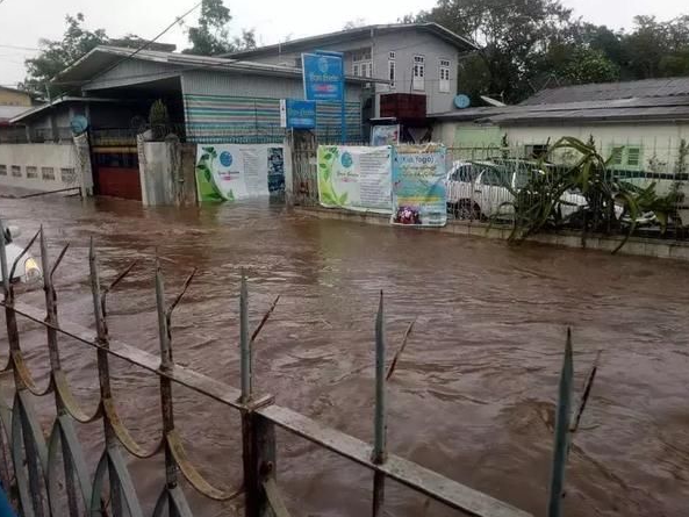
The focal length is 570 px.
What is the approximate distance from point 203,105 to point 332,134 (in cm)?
580

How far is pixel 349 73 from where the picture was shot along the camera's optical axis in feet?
87.1

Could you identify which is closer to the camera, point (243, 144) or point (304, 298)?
point (304, 298)

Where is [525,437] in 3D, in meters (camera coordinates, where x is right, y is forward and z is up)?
(1.25, 3.95, -1.24)

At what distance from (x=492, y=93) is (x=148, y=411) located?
3341 centimetres

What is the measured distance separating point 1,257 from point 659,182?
10.8 m

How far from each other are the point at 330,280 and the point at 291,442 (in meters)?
4.72

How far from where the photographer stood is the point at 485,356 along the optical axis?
545 cm

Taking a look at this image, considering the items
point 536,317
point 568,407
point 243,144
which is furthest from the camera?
point 243,144

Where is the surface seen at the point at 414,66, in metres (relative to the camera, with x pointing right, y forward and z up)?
(3.28, 26.86, 9.04)

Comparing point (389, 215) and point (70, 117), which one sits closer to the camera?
point (389, 215)

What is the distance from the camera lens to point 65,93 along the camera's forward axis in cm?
2934

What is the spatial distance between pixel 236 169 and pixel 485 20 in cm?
1990

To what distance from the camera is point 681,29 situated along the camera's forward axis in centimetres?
3469

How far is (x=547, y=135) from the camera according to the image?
17474 millimetres

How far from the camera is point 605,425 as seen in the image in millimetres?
4064

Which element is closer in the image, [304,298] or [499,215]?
[304,298]

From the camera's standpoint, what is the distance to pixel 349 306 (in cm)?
718

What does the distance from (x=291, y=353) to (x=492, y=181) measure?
7.35m

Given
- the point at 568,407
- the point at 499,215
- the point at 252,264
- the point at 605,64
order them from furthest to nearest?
1. the point at 605,64
2. the point at 499,215
3. the point at 252,264
4. the point at 568,407

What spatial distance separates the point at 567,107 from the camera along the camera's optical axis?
1905 centimetres

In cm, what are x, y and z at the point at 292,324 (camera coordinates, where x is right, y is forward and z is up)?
(-60, 649, -75)

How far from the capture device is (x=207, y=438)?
157 inches
